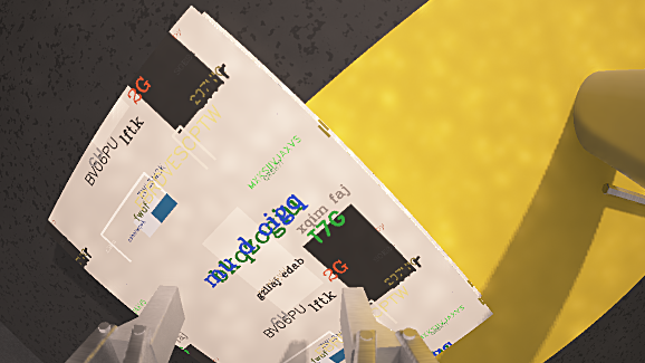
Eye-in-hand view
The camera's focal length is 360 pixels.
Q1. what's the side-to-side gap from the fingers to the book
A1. Left 0.006 metres.

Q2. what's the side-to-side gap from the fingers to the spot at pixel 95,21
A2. Left 0.095 metres.

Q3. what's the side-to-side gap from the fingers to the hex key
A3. Right 0.244 metres.

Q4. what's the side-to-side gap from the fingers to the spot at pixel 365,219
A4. Right 0.049 metres.

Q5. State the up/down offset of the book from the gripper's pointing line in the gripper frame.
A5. Up 0.021 metres.

